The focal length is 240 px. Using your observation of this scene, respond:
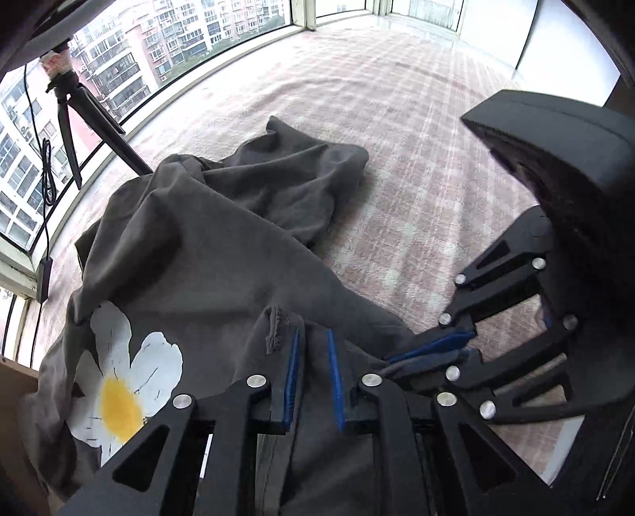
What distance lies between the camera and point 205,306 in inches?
5.40

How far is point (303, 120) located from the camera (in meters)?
0.202

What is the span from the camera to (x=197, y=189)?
5.46 inches

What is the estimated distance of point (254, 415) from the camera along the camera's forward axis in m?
0.061

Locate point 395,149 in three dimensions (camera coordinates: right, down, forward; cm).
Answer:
(6.8, -10.0, 18.4)

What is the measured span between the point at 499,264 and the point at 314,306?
0.313 feet

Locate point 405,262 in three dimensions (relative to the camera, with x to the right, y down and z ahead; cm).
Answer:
(5.7, -0.2, 14.9)

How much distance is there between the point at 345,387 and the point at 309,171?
150 millimetres

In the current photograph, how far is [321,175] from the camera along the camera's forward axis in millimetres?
170

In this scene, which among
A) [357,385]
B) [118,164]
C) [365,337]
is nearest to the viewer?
[357,385]

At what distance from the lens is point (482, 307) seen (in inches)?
3.43

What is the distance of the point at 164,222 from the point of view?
5.45 inches

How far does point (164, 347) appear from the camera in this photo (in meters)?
0.136

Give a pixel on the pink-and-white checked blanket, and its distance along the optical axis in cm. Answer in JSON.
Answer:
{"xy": [417, 167], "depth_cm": 17.7}

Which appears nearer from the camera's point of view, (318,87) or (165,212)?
(165,212)

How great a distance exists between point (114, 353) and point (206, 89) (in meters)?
0.327

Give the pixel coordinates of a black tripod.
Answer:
[100,121]

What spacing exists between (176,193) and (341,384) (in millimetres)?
148

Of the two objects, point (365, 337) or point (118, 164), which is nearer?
point (365, 337)
